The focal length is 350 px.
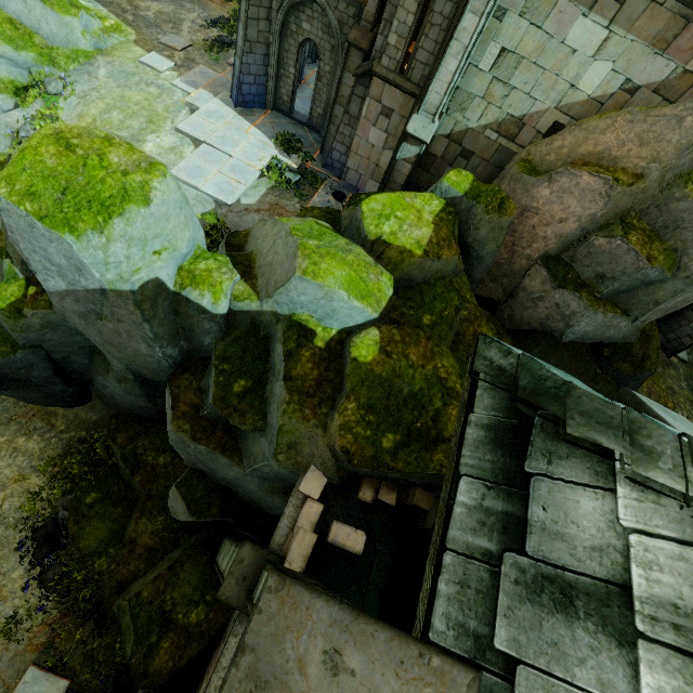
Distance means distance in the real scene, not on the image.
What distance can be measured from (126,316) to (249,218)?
7440mm

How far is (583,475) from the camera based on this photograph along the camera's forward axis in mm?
1788

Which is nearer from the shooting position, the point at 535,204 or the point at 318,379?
the point at 318,379

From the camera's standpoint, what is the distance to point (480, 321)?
8211 millimetres

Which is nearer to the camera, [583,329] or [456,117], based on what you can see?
[583,329]

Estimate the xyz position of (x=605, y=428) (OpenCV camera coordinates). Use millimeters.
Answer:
(1373, 433, 1834)

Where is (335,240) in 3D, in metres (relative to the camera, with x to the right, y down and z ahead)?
(-0.24, -2.23, 7.32)

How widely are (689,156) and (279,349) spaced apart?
31.8ft

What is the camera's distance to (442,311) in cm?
771

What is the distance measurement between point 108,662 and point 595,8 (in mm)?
19749

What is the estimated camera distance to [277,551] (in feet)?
18.2

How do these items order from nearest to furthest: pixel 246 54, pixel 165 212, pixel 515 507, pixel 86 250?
1. pixel 515 507
2. pixel 86 250
3. pixel 165 212
4. pixel 246 54

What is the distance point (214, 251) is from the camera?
10258 mm

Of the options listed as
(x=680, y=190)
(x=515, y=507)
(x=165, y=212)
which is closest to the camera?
(x=515, y=507)

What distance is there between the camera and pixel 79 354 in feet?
26.1

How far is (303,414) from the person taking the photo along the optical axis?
602cm

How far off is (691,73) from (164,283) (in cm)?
1290

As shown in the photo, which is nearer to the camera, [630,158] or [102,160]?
[102,160]

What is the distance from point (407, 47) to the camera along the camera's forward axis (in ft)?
32.5

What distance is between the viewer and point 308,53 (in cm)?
1758

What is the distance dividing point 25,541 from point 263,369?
29.5 ft

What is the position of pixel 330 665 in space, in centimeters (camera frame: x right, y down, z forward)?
(-7, 150, 162)

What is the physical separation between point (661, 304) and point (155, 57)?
802 inches
